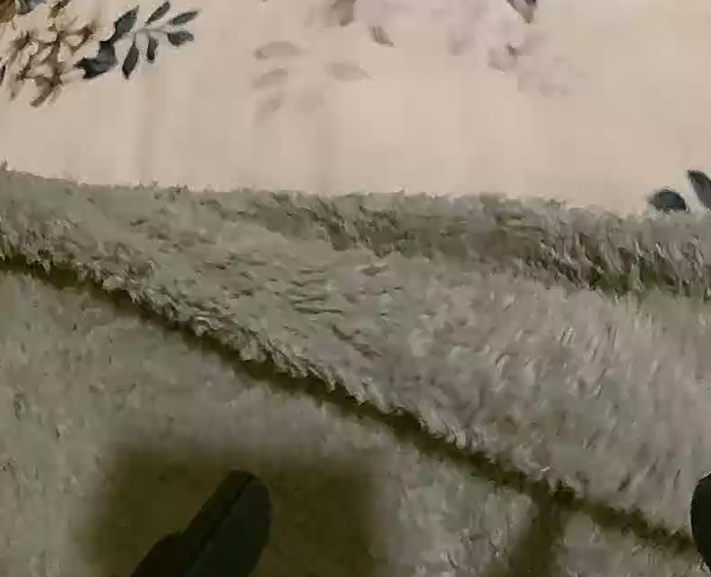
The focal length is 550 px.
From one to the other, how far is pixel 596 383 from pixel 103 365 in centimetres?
19.4

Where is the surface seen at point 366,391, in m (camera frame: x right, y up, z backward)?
(0.003, -0.035, -0.185)

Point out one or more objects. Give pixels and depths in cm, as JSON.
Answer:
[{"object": "grey fleece pants", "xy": [134, 393], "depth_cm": 21.1}, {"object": "floral bedspread", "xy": [385, 8], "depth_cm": 25.6}]

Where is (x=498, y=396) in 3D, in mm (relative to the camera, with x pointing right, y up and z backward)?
(46, -35, -171)

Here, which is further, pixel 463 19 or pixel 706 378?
pixel 463 19

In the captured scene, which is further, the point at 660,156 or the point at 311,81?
the point at 311,81

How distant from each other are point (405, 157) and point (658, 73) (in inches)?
5.04

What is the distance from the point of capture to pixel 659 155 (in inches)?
8.09

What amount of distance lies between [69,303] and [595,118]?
0.812 feet

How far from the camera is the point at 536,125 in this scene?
22.1 centimetres

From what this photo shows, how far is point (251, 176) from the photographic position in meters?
0.241

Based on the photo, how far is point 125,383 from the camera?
0.213m

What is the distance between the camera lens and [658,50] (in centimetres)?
22.1

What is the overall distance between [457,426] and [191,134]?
0.187 metres

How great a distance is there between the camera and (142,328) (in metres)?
0.217

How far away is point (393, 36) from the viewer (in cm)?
25.0

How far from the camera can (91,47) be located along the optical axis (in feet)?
0.984

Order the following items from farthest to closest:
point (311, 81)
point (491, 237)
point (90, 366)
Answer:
point (311, 81) → point (90, 366) → point (491, 237)
